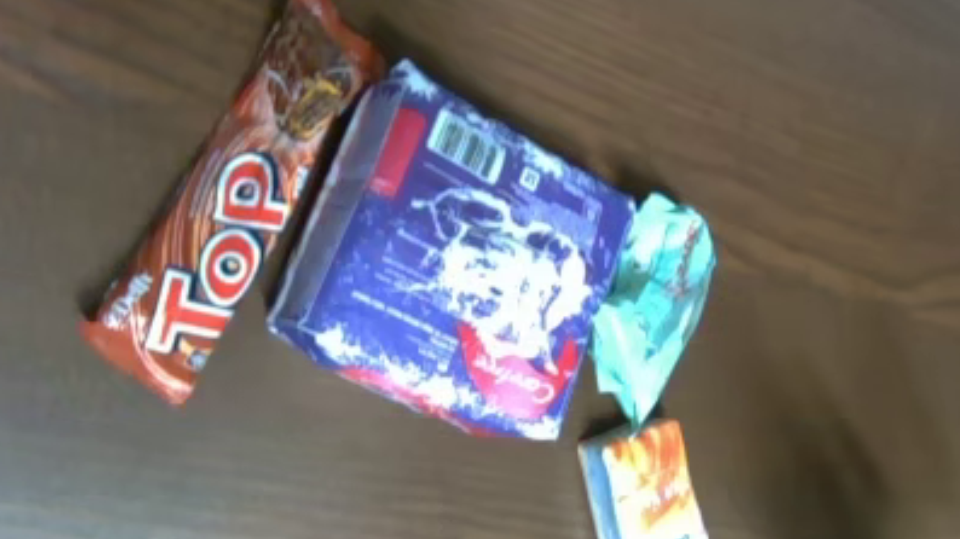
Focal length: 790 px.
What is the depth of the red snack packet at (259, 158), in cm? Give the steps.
Actual span ≈ 16.9 cm
Opposite edges: (129, 371), (342, 25)
Span in pixels = √((342 - 129)² + (371 - 25)²) = 406 px
Depth = focal length × actual span / span in pixels = 790 × 16.9 / 406 = 32.9 cm
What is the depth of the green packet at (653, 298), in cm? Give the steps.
Actual span ≈ 10.0 cm
Opposite edges: (617, 395), (689, 208)
Span in pixels = √((689 - 617)² + (395 - 208)²) = 200 px
Depth = focal length × actual span / span in pixels = 790 × 10.0 / 200 = 39.5 cm
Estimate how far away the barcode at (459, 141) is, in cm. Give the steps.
Actual span ≈ 3.0 cm
Opposite edges: (434, 128), (499, 164)
Span in pixels = √((499 - 434)² + (164 - 128)²) = 74 px
Depth = focal length × actual span / span in pixels = 790 × 3.0 / 74 = 32.0 cm
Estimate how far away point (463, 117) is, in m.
0.32
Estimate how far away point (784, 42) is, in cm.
47.1
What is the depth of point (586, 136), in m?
0.41
